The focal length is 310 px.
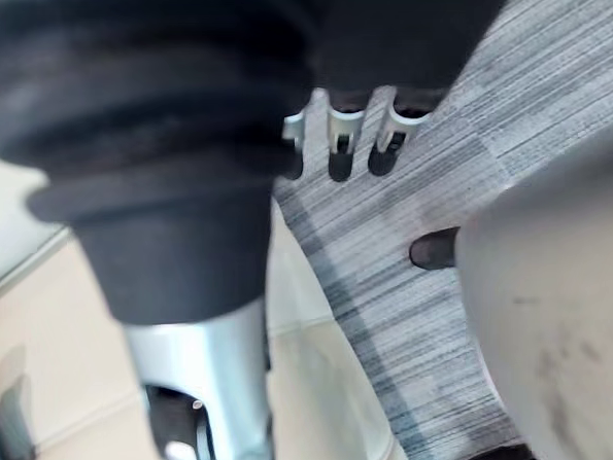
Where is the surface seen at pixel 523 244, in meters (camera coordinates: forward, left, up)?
(0.075, -0.050, -0.003)

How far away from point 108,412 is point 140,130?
0.913 ft

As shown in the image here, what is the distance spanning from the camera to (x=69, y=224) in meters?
0.046

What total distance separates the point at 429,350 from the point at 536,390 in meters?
0.475

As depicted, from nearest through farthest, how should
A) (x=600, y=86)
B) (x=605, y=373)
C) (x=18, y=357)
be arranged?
1. (x=605, y=373)
2. (x=18, y=357)
3. (x=600, y=86)

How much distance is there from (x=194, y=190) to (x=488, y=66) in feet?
2.218

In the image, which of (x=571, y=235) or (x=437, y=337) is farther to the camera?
(x=437, y=337)

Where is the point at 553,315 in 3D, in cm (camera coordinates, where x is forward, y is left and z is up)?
(8.1, -6.3, -2.2)

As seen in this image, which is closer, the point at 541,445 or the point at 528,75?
the point at 541,445

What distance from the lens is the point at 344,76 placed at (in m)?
0.068

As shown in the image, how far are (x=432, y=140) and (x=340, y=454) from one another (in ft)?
1.663

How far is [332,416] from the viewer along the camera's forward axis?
307mm

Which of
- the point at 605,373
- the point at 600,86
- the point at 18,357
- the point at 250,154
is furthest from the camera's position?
the point at 600,86

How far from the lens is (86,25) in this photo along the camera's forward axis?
0.035 meters

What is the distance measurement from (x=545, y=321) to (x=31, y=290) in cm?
37.0

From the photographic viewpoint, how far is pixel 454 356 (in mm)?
517

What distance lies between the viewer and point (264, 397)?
0.208 ft

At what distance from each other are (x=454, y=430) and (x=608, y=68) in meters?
0.629

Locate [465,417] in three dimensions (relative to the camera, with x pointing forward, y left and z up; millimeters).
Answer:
(500, -258, -305)

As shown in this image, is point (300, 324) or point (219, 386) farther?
point (300, 324)

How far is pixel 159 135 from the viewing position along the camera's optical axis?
42 mm

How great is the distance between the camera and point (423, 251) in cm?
51.5

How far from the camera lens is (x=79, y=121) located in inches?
1.55
